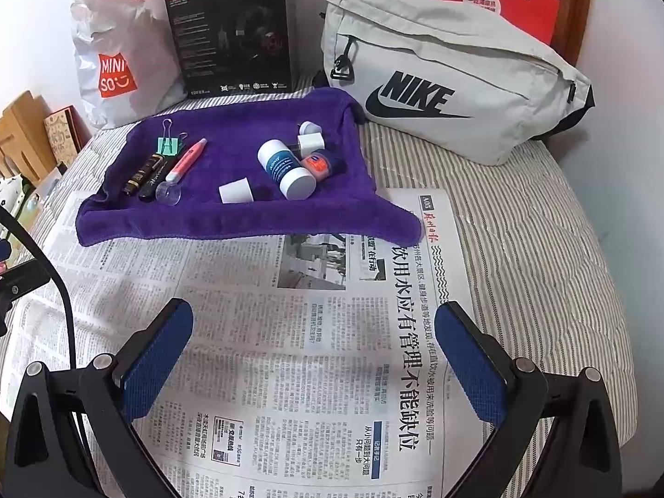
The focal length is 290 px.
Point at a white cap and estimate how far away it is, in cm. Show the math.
Pixel: (235, 191)
Edges: (221, 198), (251, 189)
Apparent size = √((251 − 221)² + (198 − 189)²) = 31 px
True size ≈ 3.2 cm
Distance = focal length × true size / apparent size = 290 × 3.2 / 31 = 29.9 cm
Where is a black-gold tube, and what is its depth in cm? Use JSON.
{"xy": [141, 173], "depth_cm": 33.6}
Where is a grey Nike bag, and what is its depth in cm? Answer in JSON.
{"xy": [442, 76], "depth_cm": 29.6}
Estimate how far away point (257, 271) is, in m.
0.256
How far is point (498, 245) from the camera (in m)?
0.261
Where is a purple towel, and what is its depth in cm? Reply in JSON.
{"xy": [216, 224], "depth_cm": 26.8}
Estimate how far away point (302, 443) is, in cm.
16.0
